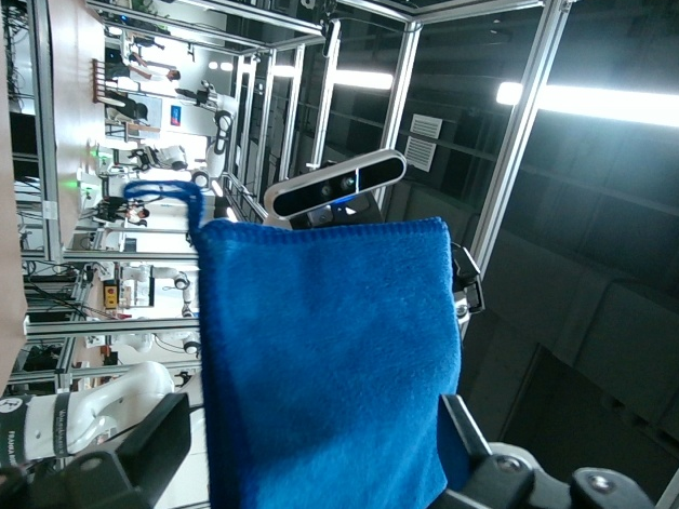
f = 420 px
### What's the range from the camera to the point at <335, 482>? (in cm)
Approximately 14.3 centimetres.

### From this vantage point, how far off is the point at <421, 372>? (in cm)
Approximately 16.4 centimetres.

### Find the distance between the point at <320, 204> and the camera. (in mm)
Approximately 305 millimetres.

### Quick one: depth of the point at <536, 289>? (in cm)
Approximately 258.4 centimetres.

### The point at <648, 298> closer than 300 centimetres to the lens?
Yes.

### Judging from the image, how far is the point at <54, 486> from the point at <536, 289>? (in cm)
Approximately 280.5 centimetres.

